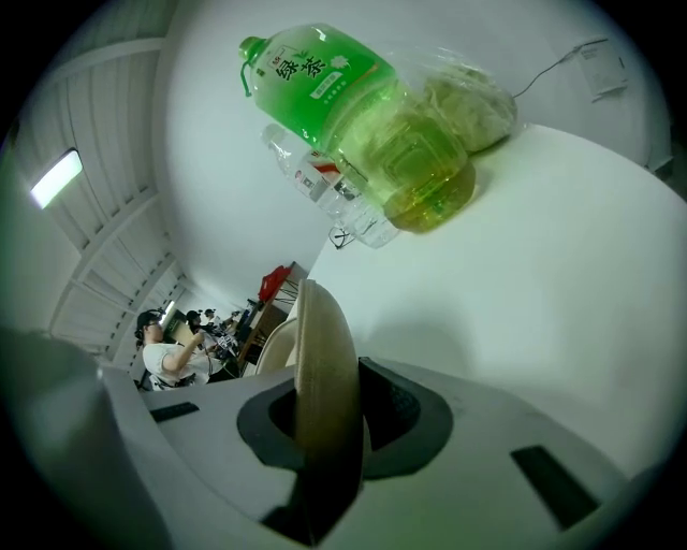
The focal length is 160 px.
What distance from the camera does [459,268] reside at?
113mm

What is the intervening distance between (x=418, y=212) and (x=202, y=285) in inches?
189.62

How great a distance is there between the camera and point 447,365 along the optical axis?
0.084 metres

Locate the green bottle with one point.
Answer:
(370, 118)

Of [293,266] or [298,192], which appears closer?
[298,192]

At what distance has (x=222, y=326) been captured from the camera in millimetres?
2180

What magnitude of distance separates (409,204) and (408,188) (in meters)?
0.016

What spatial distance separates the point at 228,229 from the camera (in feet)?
4.560

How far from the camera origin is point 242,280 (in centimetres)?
224.1

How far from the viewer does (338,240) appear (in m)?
0.458

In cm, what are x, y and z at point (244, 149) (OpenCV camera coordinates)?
(-65.5, -81.4, 76.1)

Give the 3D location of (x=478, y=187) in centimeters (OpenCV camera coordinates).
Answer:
(13.8, -9.6, 13.1)

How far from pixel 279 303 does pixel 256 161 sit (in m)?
2.111

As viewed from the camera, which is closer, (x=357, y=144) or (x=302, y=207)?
(x=357, y=144)

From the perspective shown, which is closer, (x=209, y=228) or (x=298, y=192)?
(x=298, y=192)

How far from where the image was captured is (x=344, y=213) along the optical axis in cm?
20.7

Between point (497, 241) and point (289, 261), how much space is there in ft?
5.403

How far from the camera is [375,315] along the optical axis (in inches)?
6.64
